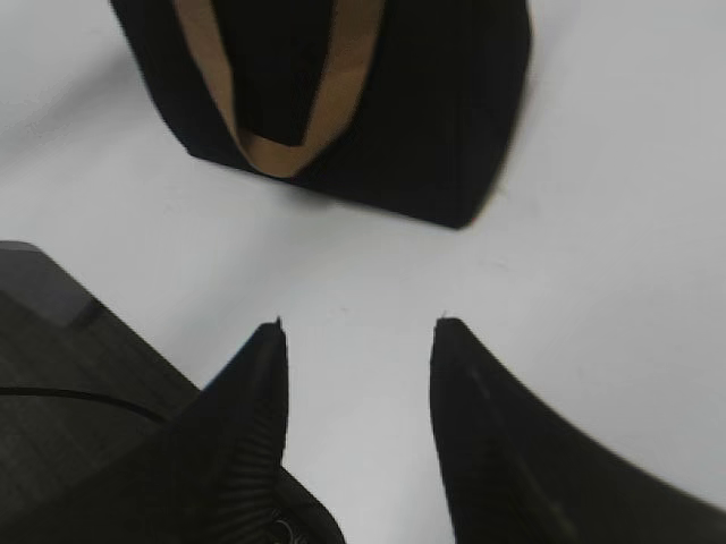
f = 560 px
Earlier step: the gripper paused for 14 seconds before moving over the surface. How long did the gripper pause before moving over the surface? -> 14 seconds
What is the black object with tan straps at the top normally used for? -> Probably carrying things
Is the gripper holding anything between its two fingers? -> No, nothing
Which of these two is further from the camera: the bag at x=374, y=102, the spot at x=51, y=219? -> the spot at x=51, y=219
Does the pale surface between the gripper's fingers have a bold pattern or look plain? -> It looks plain
